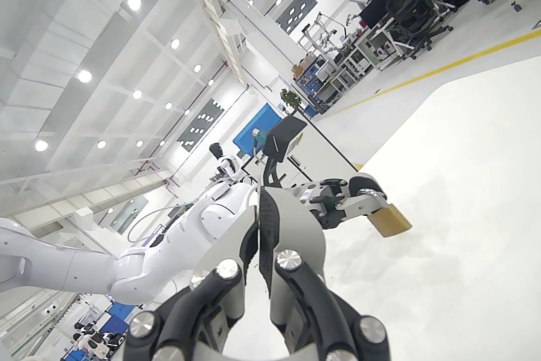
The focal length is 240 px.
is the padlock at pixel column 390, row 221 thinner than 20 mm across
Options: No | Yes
No
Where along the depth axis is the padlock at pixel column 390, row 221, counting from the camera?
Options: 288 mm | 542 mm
288 mm
